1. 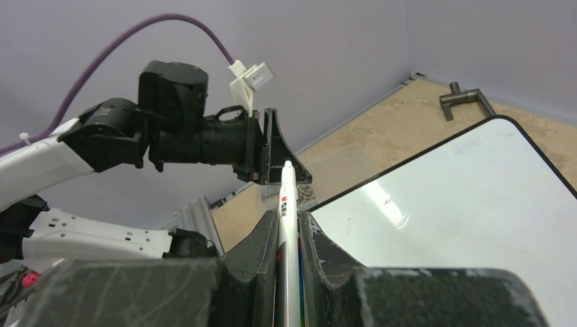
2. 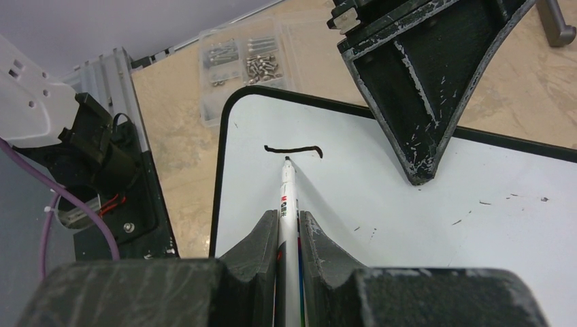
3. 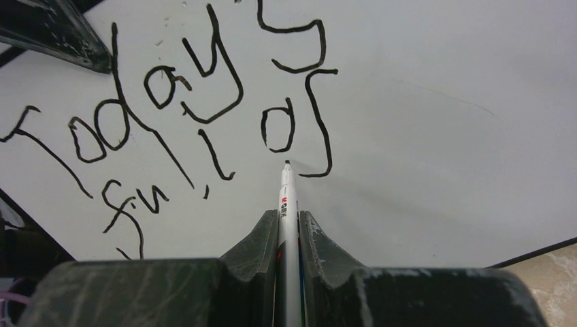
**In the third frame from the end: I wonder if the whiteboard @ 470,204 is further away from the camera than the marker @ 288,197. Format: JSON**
{"result": true}

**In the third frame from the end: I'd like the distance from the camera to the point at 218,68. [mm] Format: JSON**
{"result_mm": 679}

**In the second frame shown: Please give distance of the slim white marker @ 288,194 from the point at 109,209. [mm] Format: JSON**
{"result_mm": 362}

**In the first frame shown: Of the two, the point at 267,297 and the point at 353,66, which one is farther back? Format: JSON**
{"result": "point at 353,66"}

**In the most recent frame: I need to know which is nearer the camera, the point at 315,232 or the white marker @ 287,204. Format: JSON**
{"result": "point at 315,232"}

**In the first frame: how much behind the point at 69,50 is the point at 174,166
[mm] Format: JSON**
{"result_mm": 202}

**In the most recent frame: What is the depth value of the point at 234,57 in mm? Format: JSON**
{"result_mm": 162}

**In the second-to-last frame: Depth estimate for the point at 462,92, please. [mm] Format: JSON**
{"result_mm": 132}

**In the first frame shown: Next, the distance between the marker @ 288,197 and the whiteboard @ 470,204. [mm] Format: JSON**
{"result_mm": 311}

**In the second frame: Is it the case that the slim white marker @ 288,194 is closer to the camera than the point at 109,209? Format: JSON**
{"result": true}

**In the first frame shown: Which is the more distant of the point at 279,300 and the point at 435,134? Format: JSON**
{"result": "point at 435,134"}

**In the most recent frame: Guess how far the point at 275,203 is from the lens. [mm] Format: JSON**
{"result_mm": 201}

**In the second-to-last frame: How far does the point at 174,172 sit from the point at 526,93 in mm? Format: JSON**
{"result_mm": 503}

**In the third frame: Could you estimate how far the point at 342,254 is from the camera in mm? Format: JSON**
{"result_mm": 90}

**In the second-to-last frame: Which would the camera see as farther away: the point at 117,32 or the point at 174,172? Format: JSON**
{"result": "point at 117,32"}

